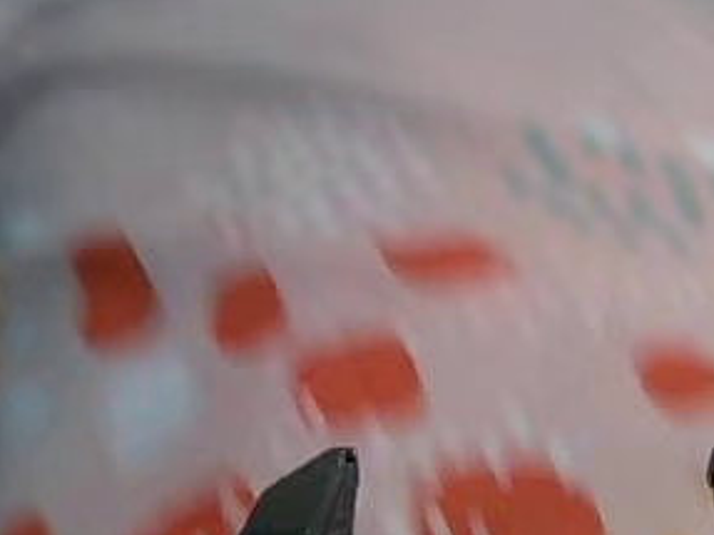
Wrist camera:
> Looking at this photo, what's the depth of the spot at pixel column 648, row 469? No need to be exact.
It's roughly 19 centimeters from the lens.
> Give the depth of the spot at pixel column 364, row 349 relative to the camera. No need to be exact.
Looks like 22 centimeters.
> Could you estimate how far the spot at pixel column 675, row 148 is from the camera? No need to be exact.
Depth: 30 centimeters.
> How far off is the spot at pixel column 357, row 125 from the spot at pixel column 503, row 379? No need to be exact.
Looks like 12 centimeters.
